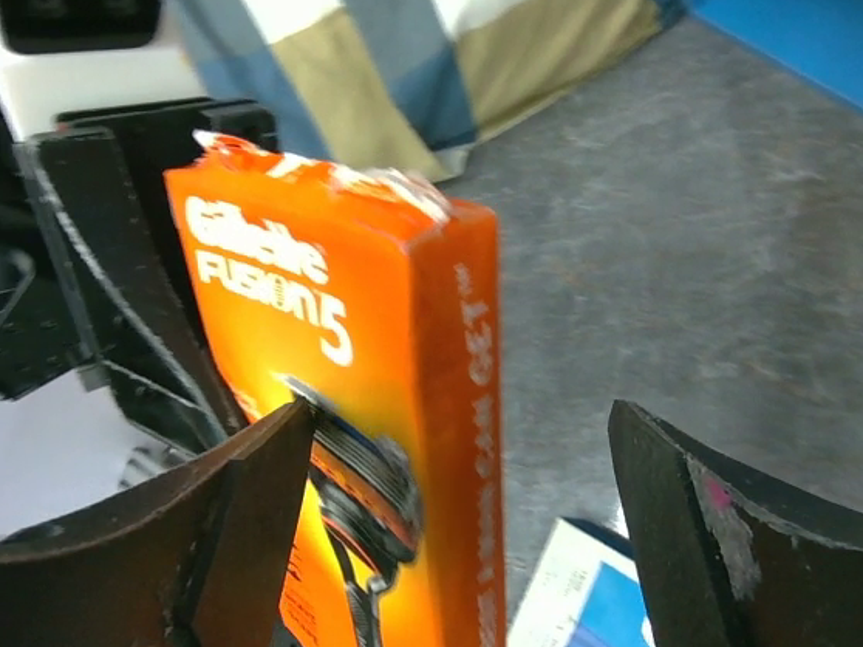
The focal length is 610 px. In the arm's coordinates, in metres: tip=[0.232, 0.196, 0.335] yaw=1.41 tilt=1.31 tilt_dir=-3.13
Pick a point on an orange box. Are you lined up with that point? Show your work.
Orange box: pixel (344, 282)
Spot straight below the gripper: (459, 415)
Error right in the picture ≈ 0.004 m
Error up in the picture ≈ 0.016 m
Picture right, in the arm's axes = (cos(yaw), sin(yaw)) = (cos(1.41), sin(1.41)) = (0.160, 0.987)
Picture up, in the arm's axes = (-sin(yaw), cos(yaw)) = (-0.987, 0.160)
Move = error right * picture right + error up * picture up = 0.004 * (0.160, 0.987) + 0.016 * (-0.987, 0.160) = (-0.015, 0.007) m
Goal = tip + move = (0.232, 0.196) + (-0.015, 0.007) = (0.217, 0.203) m
Length of the move = sqrt((-0.015)^2 + 0.007^2) = 0.017 m
Lined up (within 0.02 m)? 0.017 < 0.02, so yes
